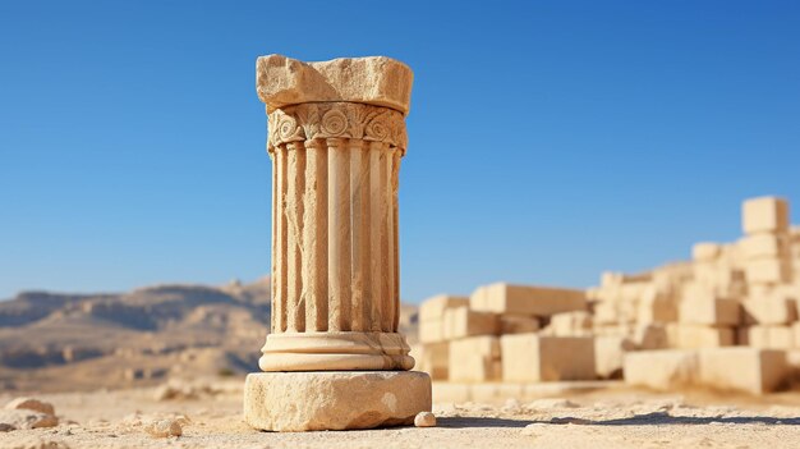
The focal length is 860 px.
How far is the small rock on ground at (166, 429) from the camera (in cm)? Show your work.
Endpoints: (145, 428), (182, 428)
Real span ~ 24.9 cm
Apparent span = 182 - 145 = 37 px
Distance from the camera = focal length * real span / apparent span = 860 * 24.9 / 37 = 578.8 cm
